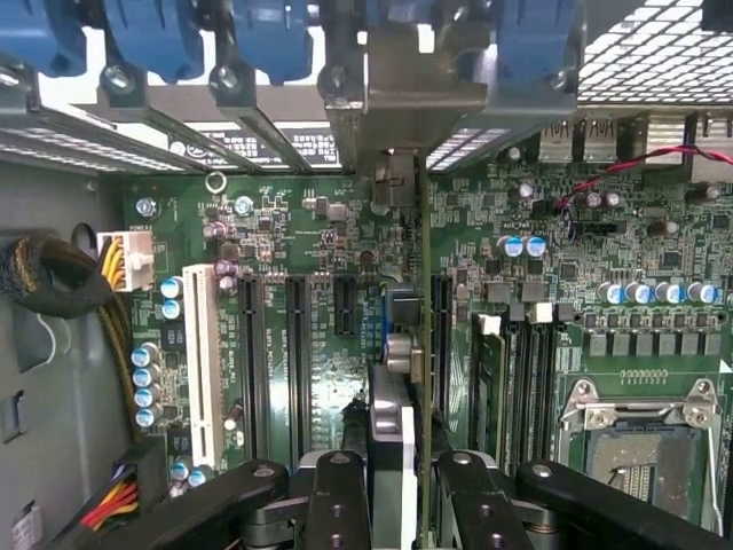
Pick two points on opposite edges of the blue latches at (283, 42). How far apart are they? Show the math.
Real size ≈ 1.2 cm
Opposite edges: (237, 42), (313, 42)
Apparent size = 313 - 237 = 76 px
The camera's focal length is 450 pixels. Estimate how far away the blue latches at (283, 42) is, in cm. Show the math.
Depth = focal length × real size / apparent size = 450 × 1.2 / 76 = 7.1 cm
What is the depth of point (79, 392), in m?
0.173
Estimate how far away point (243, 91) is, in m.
0.083
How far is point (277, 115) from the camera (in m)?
0.095
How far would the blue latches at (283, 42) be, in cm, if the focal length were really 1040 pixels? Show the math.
Depth = focal length × real size / apparent size = 1040 × 1.2 / 76 = 16.4 cm
